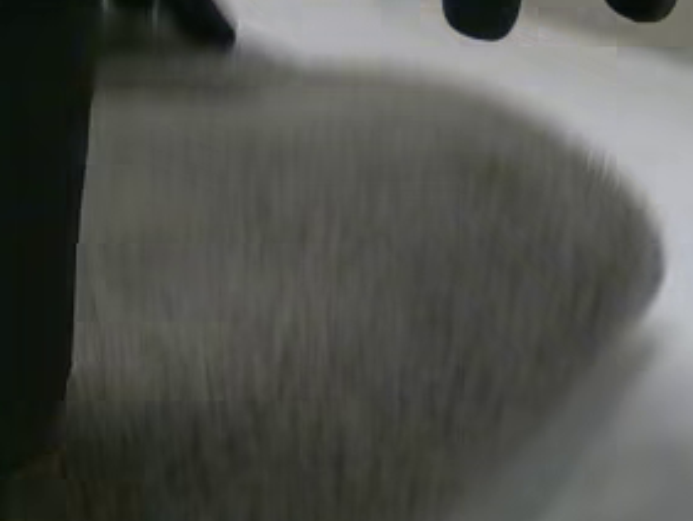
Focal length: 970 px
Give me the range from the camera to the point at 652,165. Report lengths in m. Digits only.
0.450
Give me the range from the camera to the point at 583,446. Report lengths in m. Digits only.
0.217
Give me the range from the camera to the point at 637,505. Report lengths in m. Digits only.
0.198
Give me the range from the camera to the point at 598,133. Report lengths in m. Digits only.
0.502
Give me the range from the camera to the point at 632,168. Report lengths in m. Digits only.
0.443
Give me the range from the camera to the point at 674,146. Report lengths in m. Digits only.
0.490
